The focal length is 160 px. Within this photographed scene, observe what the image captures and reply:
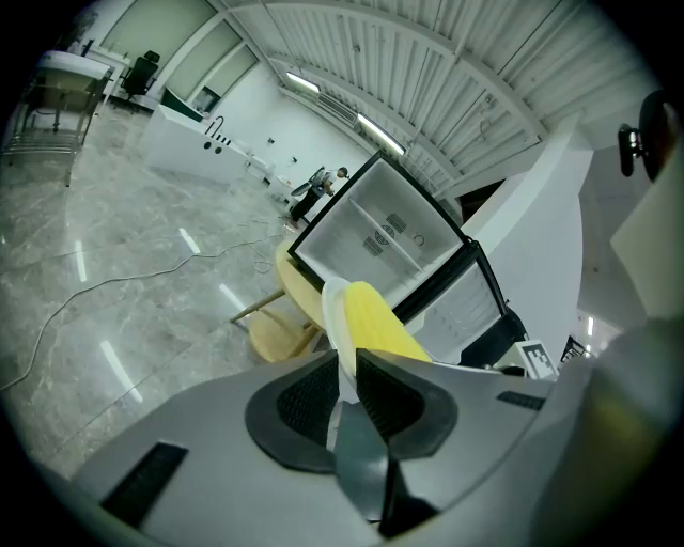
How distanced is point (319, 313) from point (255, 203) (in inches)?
114.22

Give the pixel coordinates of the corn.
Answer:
(379, 324)

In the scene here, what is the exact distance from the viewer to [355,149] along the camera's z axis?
3.62 meters

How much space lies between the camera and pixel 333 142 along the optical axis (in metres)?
3.59

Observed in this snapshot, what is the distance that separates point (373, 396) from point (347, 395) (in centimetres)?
91.1

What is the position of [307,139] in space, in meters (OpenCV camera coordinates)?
(-0.994, -3.620, 3.579)

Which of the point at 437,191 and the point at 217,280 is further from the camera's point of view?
the point at 437,191

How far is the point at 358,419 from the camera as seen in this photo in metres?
0.71

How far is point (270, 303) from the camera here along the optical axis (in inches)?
49.73

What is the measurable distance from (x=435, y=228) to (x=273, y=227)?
2.48 meters

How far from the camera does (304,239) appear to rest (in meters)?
0.53

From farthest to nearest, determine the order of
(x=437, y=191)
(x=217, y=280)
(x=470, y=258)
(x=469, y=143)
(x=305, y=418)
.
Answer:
(x=437, y=191), (x=469, y=143), (x=217, y=280), (x=470, y=258), (x=305, y=418)

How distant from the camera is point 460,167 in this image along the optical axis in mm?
2108

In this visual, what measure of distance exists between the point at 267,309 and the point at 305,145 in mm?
4592

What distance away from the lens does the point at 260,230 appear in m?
2.05

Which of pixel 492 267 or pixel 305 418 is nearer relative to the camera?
pixel 305 418

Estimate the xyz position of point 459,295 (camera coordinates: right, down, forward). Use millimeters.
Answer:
(381, 75, 467)

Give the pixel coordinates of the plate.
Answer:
[333,322]

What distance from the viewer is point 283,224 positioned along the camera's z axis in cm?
287.6
